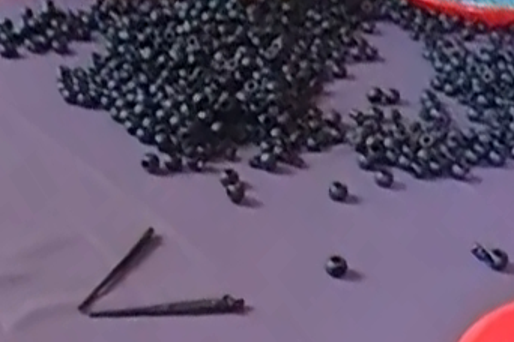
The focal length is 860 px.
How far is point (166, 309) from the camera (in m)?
0.579
